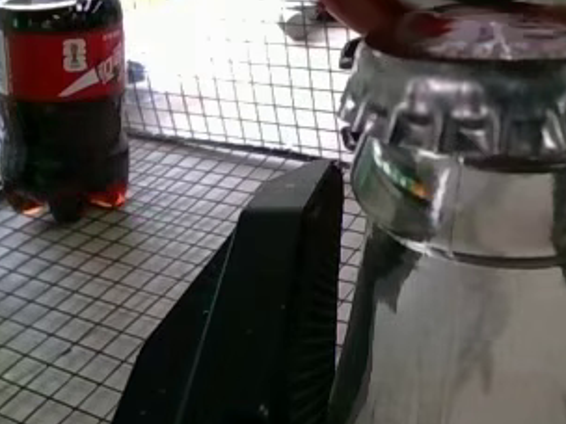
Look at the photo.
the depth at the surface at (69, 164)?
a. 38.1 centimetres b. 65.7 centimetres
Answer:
a
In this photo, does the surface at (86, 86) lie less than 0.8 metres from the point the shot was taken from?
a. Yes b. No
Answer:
a
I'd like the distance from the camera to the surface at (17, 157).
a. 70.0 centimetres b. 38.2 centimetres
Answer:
b
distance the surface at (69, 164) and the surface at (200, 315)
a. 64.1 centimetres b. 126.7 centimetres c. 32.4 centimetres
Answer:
c
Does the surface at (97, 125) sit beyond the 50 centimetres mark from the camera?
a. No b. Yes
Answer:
a
